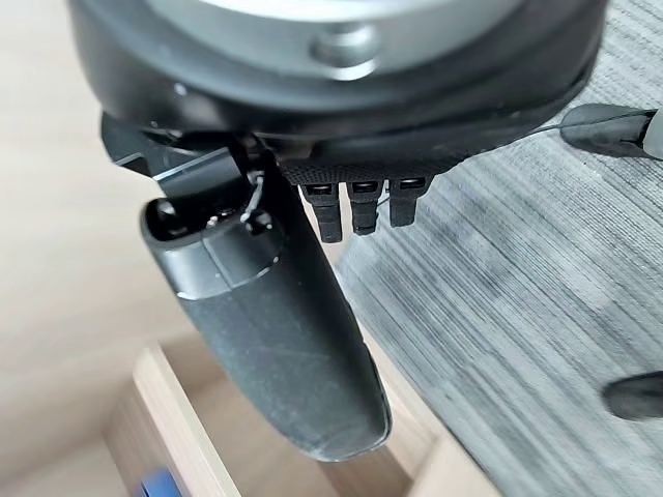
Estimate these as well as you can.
Input: between point <584, 400> and point <17, 239> which is further from camera
Output: Point <584, 400> is farther.
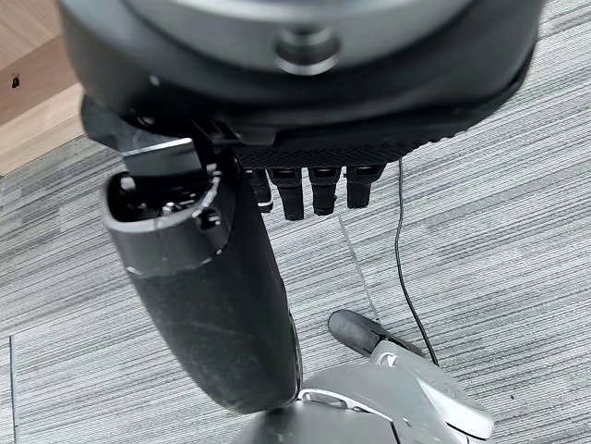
Input: between point <207, 269> and point <176, 392> which is further from camera
Output: Point <176, 392> is farther.
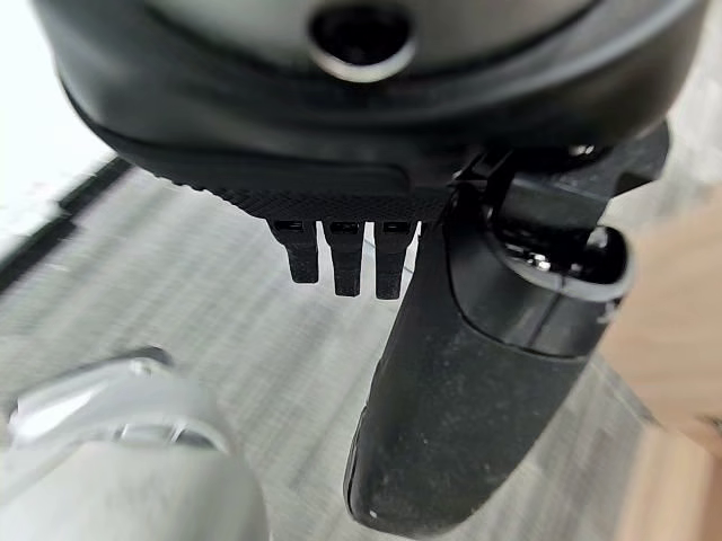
Input: between point <43, 510> and point <367, 92> which is further from camera
Output: Point <43, 510> is farther.
